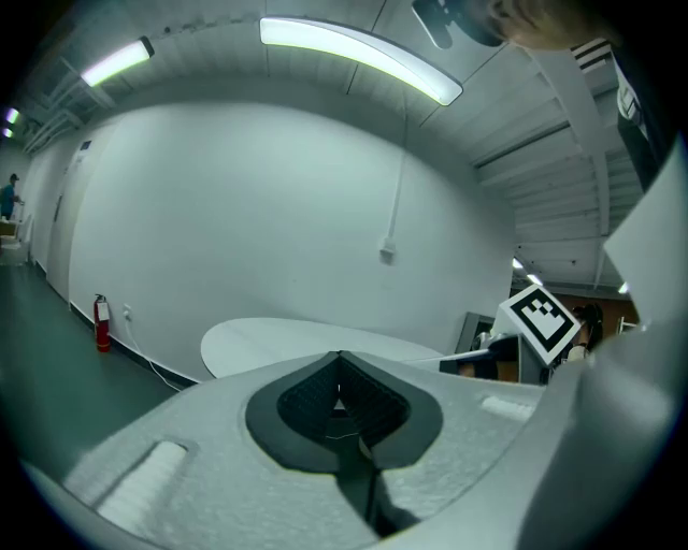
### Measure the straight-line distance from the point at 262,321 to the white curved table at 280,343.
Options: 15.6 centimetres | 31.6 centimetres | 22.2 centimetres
22.2 centimetres

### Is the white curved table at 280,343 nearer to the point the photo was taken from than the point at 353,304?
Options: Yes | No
Yes

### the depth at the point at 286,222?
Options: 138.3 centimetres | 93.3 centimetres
93.3 centimetres

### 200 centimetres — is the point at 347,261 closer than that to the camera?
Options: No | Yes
Yes

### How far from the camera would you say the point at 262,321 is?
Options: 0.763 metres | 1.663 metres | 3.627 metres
0.763 metres

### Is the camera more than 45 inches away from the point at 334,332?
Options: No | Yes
No

